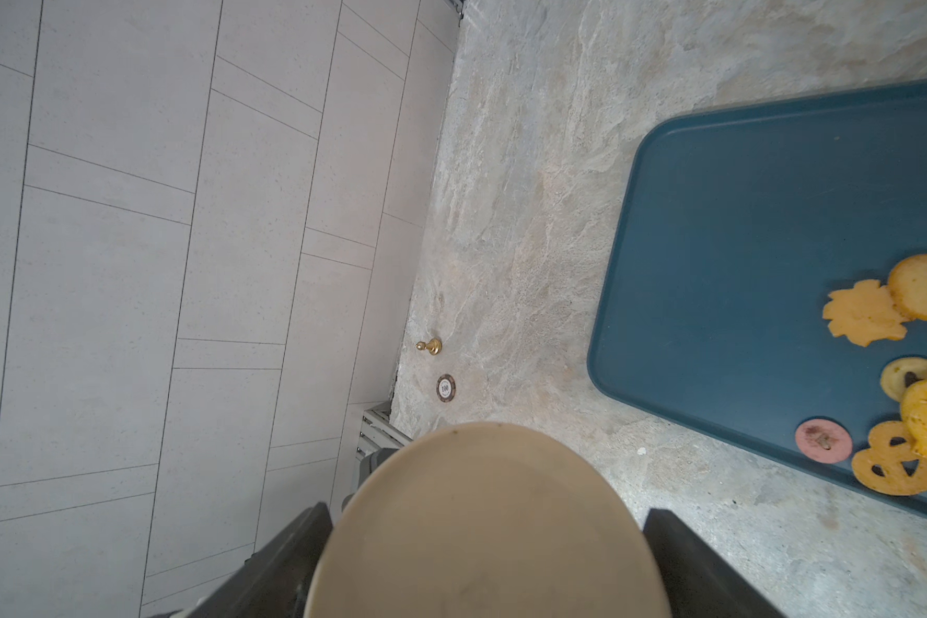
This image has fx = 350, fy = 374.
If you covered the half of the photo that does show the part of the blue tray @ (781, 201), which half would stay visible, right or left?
left
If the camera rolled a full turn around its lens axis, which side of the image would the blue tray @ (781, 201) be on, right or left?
right
